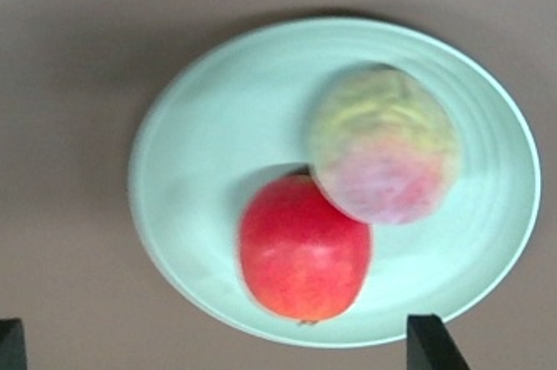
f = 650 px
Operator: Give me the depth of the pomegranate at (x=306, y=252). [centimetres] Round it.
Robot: 33 centimetres from the camera.
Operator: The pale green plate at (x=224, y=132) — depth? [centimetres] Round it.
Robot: Maybe 37 centimetres.
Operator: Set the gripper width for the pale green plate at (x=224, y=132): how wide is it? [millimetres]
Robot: 231 millimetres wide.
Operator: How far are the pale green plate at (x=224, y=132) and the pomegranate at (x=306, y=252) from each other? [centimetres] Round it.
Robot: Around 8 centimetres, point to point.
